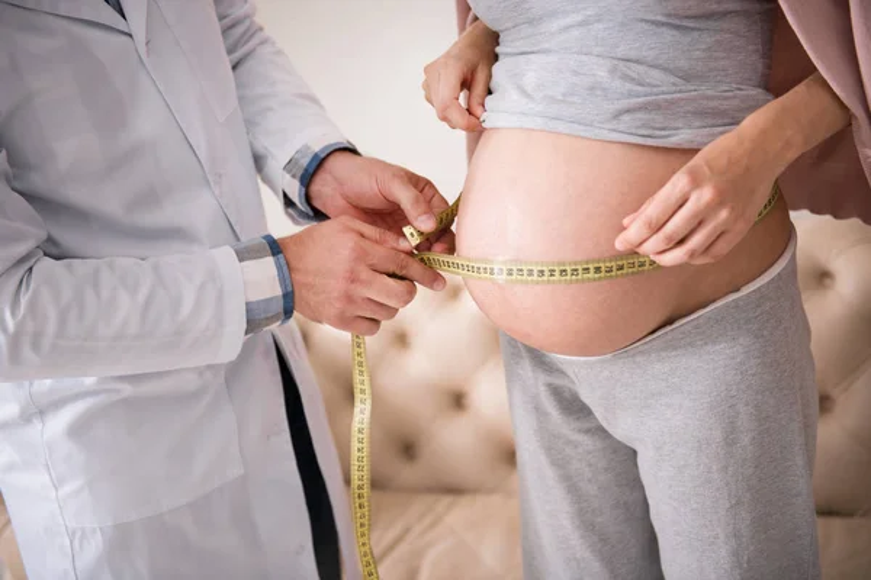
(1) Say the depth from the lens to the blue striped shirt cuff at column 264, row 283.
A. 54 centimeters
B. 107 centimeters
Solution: B. 107 centimeters
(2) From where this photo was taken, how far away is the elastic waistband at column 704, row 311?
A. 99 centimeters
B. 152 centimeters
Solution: A. 99 centimeters
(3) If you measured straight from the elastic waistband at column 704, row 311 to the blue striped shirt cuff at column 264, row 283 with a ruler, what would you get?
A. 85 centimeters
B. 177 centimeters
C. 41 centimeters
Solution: C. 41 centimeters
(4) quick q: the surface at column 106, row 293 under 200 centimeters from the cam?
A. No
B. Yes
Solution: B. Yes
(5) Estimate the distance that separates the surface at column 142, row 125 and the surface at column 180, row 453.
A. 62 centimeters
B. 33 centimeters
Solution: B. 33 centimeters
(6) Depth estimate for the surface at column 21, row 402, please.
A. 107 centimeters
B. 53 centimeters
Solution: A. 107 centimeters
